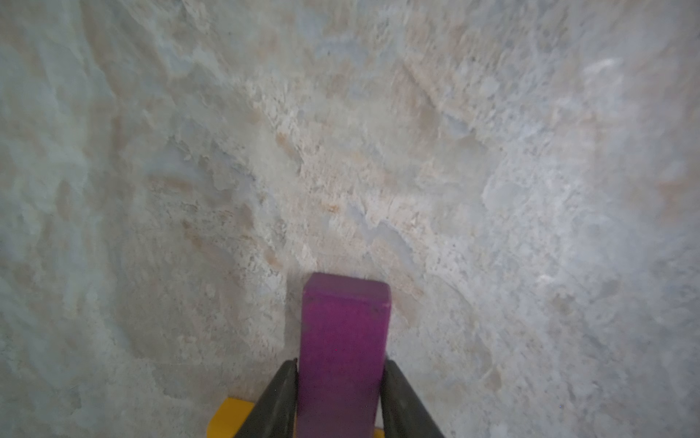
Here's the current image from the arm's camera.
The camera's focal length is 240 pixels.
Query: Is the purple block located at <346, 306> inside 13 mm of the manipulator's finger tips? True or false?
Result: False
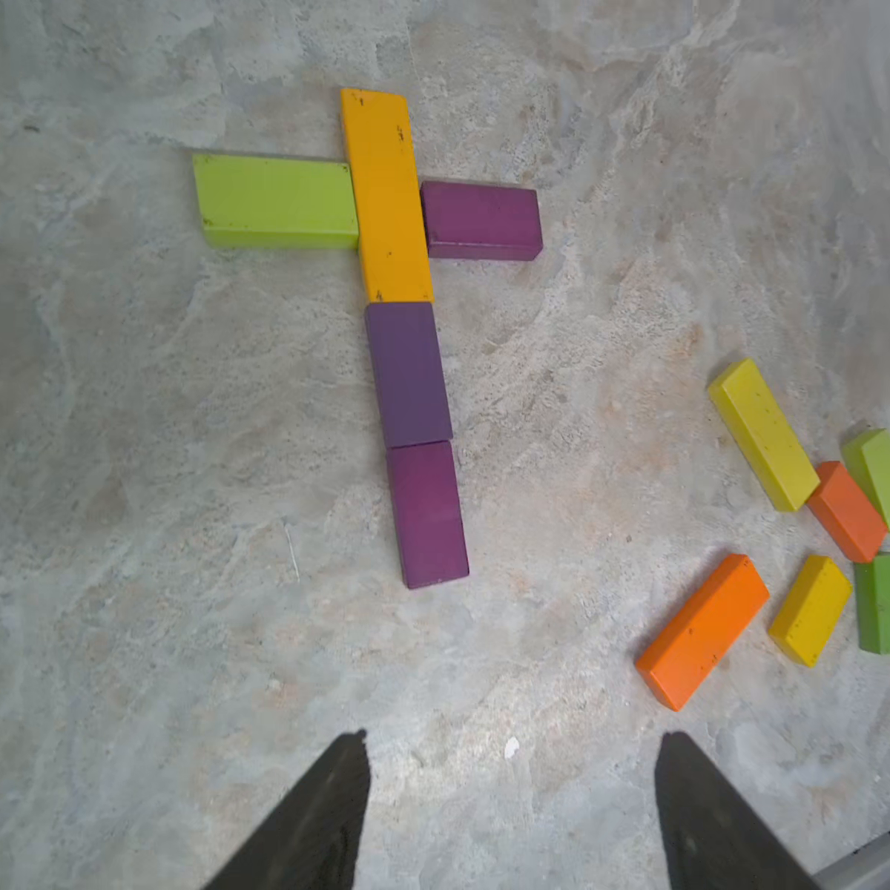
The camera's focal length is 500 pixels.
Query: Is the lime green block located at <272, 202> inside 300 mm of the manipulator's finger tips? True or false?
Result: True
